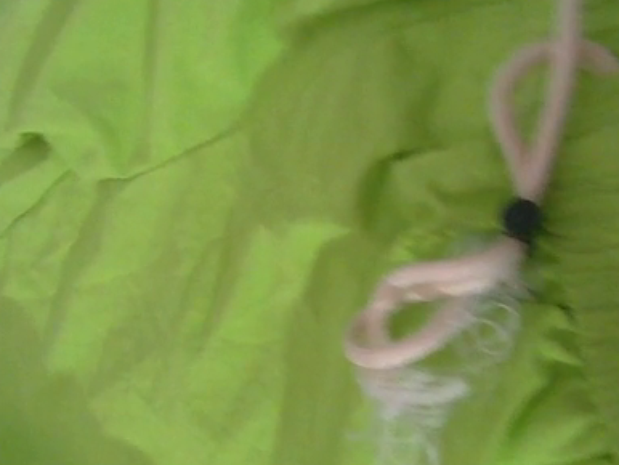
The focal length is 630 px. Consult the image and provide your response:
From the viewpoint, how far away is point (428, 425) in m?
0.164

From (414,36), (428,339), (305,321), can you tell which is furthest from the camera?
(305,321)

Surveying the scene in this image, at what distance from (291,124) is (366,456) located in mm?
125

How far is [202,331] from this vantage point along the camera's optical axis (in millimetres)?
277

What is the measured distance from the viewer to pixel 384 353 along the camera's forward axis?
0.158 m

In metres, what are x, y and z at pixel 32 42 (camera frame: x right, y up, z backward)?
(-0.144, 0.098, -0.334)

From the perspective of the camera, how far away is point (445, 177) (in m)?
0.177

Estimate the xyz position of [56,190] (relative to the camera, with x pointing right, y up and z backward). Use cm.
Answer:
(-15.3, 2.5, -38.5)

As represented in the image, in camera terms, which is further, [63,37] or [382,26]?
[63,37]

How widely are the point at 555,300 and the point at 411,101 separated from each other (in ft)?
0.250

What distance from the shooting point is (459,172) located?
17.3cm

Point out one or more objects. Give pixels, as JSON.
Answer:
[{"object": "white string", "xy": [541, 154]}]

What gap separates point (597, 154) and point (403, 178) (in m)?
0.058

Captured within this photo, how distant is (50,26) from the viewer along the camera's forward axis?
1.047ft

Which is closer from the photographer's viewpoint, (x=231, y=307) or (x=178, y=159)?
(x=231, y=307)

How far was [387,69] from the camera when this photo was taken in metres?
0.204

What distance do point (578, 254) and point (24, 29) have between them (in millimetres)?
305

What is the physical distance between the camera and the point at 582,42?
0.147 m
